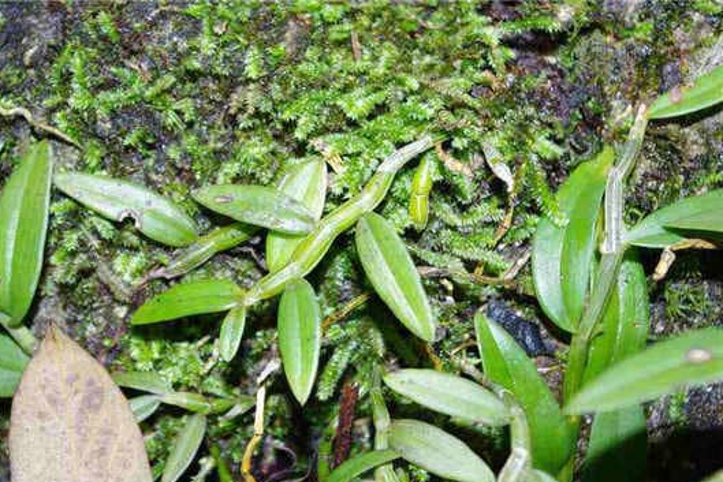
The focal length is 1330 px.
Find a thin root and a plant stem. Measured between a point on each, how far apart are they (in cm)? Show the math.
Thin root: at (3, 114), depth ≈ 28.5 cm
Plant stem: at (607, 258), depth ≈ 26.5 cm
Gap in the image plane ≈ 12.9 cm
Depth gap = 28.5 - 26.5 = 2.0 cm
Total distance = sqrt(gap in the image plane^2 + depth gap^2) = sqrt(12.9^2 + 2.0^2) = 13.1 cm
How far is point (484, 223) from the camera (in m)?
0.275
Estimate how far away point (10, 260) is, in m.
0.275
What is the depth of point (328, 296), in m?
0.280
